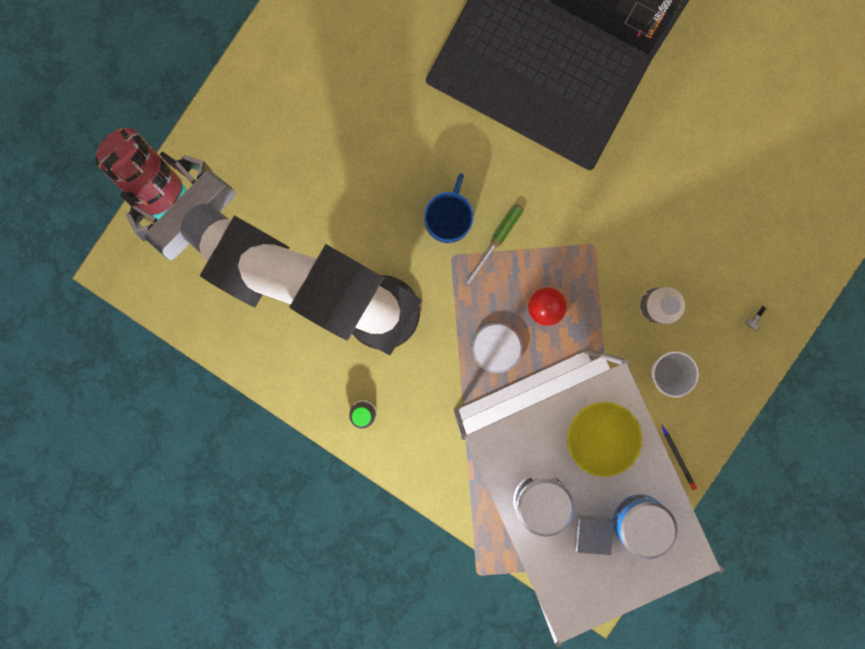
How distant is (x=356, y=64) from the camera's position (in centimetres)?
318.7

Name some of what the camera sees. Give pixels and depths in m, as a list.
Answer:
- bottle (362, 414): 3.059 m
- can (496, 347): 3.158 m

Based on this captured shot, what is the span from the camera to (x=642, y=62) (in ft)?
10.42

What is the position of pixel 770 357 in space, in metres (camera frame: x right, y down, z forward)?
(0.572, 0.056, 3.196)

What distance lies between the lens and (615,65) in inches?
125.05

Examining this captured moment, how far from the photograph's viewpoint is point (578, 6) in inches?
123.71

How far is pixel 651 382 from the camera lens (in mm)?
3196

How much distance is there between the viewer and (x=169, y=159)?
2974mm

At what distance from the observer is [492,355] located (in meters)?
3.16

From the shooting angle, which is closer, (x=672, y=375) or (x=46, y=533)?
(x=672, y=375)

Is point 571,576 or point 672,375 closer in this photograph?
point 571,576

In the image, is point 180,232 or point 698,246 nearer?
point 180,232

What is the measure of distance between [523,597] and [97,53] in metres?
1.47

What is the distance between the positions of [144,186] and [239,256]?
308mm

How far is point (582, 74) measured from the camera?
317.6 cm

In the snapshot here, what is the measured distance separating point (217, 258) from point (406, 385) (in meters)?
0.55

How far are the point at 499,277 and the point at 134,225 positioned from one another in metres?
0.64

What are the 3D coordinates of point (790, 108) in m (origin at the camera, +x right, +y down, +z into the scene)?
(0.605, -0.364, 3.191)
